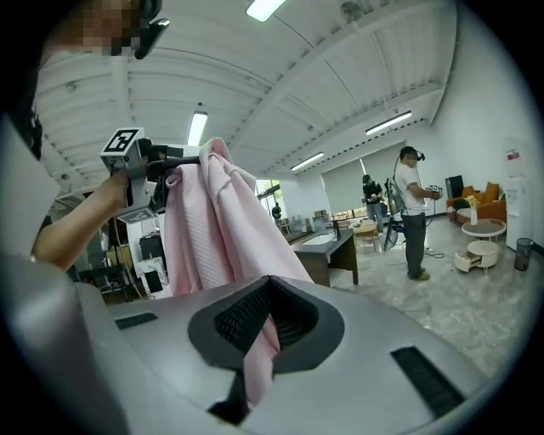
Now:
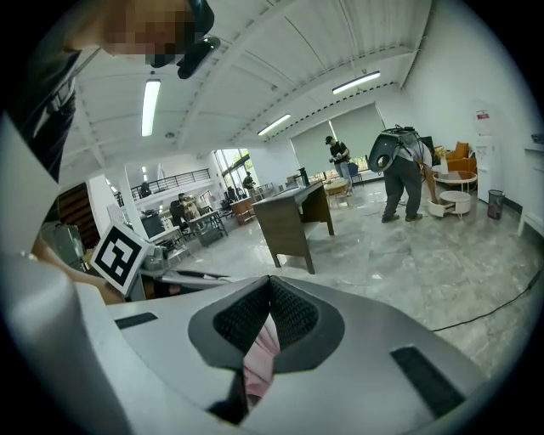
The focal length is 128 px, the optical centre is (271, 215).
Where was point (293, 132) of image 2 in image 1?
[324, 168]
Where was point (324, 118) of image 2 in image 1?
[355, 156]
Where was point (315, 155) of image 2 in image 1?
[345, 192]
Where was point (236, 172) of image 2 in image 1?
[265, 200]
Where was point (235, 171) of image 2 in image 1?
[265, 198]
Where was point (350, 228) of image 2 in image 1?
[375, 279]
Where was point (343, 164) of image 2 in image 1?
[377, 206]
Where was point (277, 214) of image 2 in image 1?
[306, 264]
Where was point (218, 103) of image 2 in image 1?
[257, 138]
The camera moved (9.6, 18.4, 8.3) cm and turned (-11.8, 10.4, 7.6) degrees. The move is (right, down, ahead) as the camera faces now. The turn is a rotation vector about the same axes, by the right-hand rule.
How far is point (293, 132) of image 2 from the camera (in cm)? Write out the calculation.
In image 1: (324, 168)
Lens distortion: too large to triangulate
Estimated depth ≈ 464.1 cm
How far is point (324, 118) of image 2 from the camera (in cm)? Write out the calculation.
In image 1: (355, 156)
Lens distortion: too large to triangulate
Estimated depth ≈ 386.1 cm
